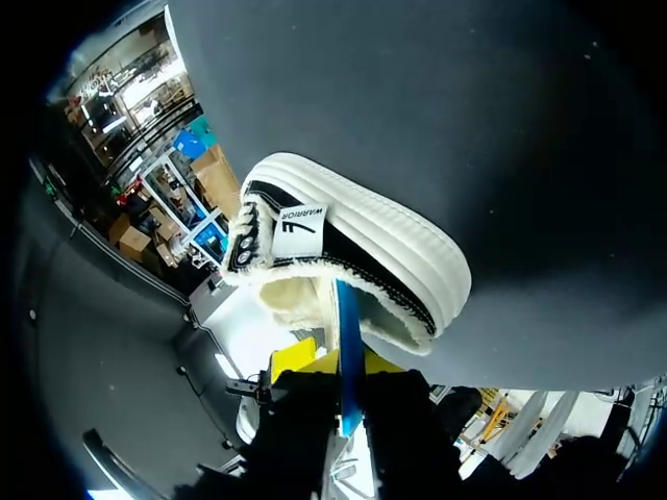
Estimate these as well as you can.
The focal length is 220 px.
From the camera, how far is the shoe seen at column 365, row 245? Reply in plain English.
Seen from the camera, the shoe seen at column 365, row 245 lies at a depth of 111 millimeters.
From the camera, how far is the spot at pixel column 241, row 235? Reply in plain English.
Seen from the camera, the spot at pixel column 241, row 235 lies at a depth of 153 millimeters.
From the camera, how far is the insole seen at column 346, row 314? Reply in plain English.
Seen from the camera, the insole seen at column 346, row 314 lies at a depth of 103 millimeters.
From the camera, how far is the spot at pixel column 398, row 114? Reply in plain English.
Seen from the camera, the spot at pixel column 398, row 114 lies at a depth of 75 millimeters.
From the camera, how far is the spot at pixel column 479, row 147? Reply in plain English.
Seen from the camera, the spot at pixel column 479, row 147 lies at a depth of 59 millimeters.
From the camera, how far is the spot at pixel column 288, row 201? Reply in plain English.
Seen from the camera, the spot at pixel column 288, row 201 lies at a depth of 148 millimeters.
